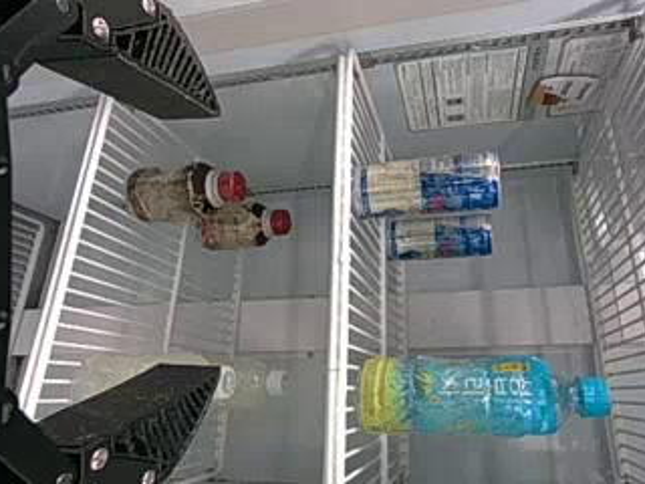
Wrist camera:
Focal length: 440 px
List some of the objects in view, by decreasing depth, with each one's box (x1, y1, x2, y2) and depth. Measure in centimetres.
1. brown bottle with red cap: [200, 202, 292, 250], 61.2 cm
2. clear plastic bottle: [73, 353, 288, 409], 53.2 cm
3. blue and white can: [389, 216, 492, 260], 53.2 cm
4. brown bottle with red cap: [127, 163, 248, 222], 48.4 cm
5. blue and white can: [355, 153, 502, 218], 38.8 cm
6. blue plastic bottle: [361, 355, 613, 438], 35.0 cm

